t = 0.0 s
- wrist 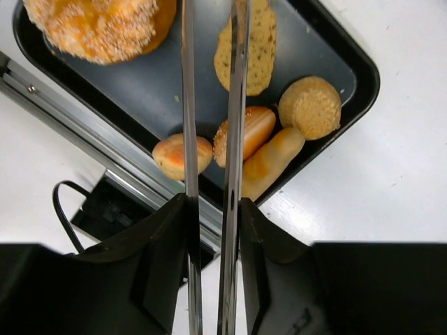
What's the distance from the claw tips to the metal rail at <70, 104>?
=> 0.285 metres, roughly.
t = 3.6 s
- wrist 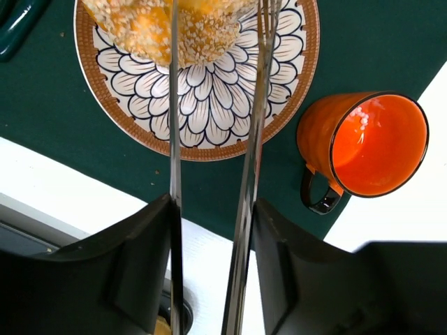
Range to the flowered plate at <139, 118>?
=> I'd say 0.251 metres.
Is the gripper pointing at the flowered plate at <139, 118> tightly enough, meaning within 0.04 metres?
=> No.
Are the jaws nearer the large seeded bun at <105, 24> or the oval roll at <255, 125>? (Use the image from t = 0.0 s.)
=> That's the oval roll.
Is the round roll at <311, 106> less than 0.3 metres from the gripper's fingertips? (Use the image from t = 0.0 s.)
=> Yes.
